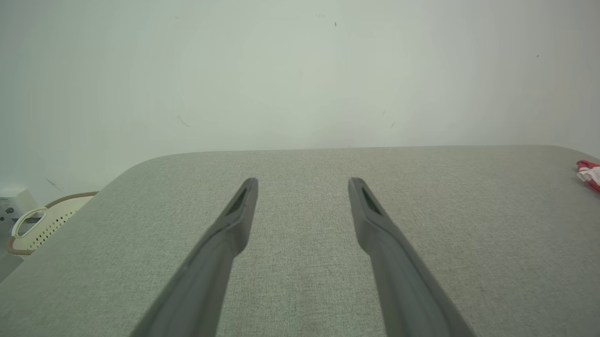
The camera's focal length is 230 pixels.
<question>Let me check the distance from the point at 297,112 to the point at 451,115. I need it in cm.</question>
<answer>41.2cm.</answer>
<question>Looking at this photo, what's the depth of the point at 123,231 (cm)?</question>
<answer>26.6cm.</answer>
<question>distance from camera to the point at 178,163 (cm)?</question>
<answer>42.0cm.</answer>
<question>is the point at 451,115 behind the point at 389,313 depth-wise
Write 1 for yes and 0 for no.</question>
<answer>1</answer>
